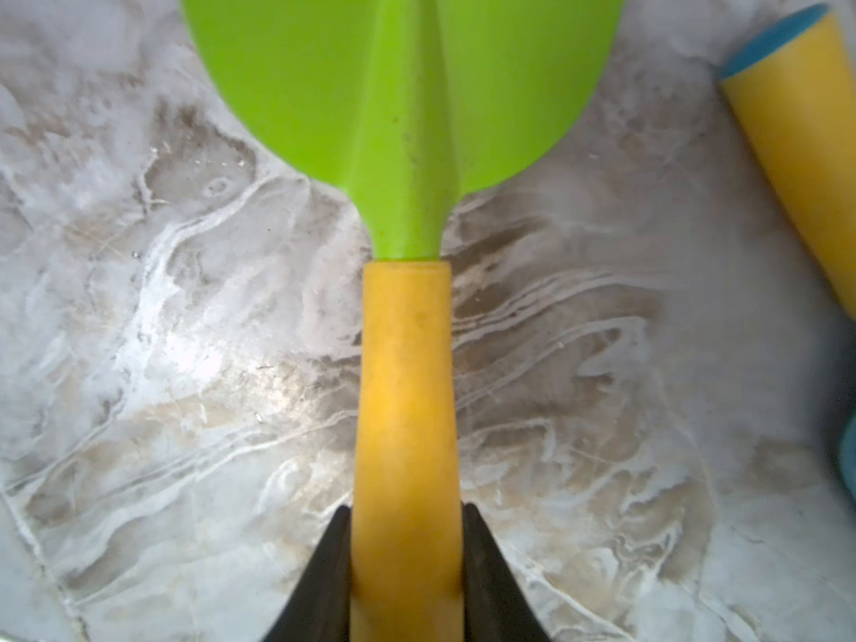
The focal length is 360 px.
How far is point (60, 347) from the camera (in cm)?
12.2
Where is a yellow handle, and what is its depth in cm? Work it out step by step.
Location: (406, 513)
Edges: (356, 451), (457, 451)
Span in pixels = 457 − 356 = 101 px
True span ≈ 2.1 cm
Distance from the camera = focal length × true span / span in pixels = 360 × 2.1 / 101 = 7.5 cm
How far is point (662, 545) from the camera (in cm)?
15.1
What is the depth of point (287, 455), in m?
0.134
